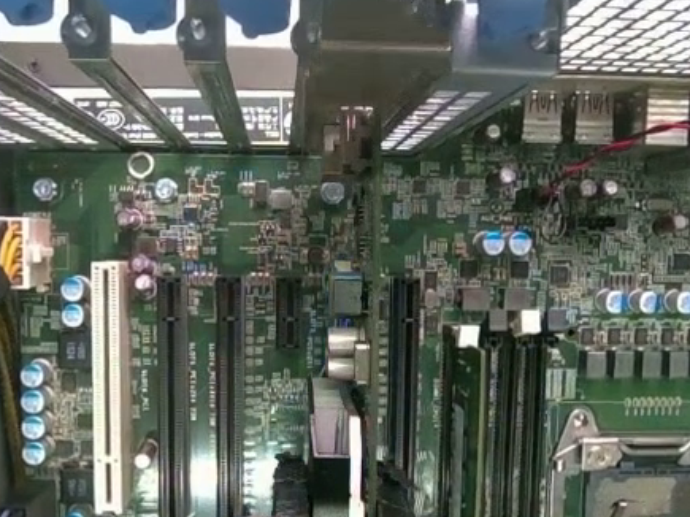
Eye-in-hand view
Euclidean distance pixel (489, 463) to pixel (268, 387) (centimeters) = 8.6
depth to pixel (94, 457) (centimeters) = 20.4
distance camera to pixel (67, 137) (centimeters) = 18.8
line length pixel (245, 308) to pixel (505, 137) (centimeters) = 10.8
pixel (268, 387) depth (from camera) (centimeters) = 22.0
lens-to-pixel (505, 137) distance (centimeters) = 22.1
